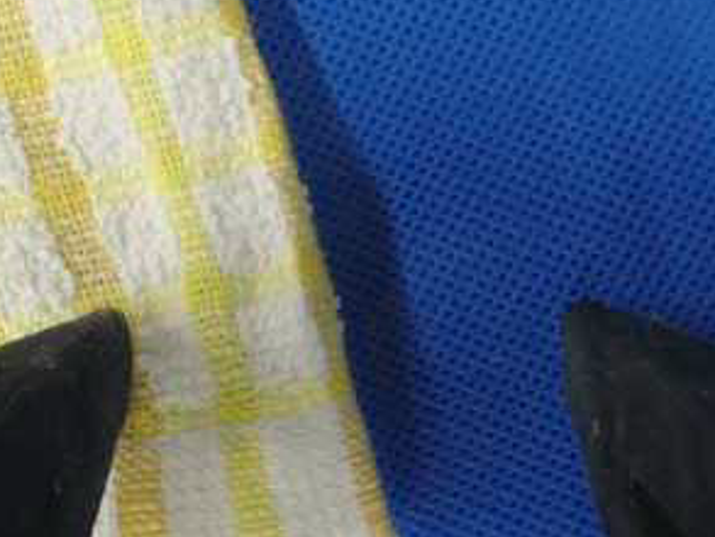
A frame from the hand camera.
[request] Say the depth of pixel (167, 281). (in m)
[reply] That's 0.159 metres.
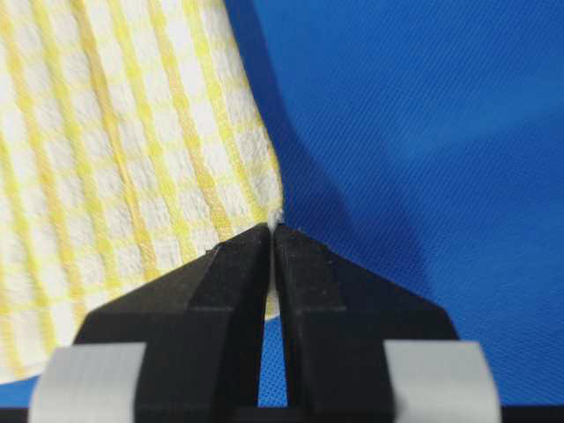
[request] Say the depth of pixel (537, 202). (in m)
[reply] That's 0.181 metres.
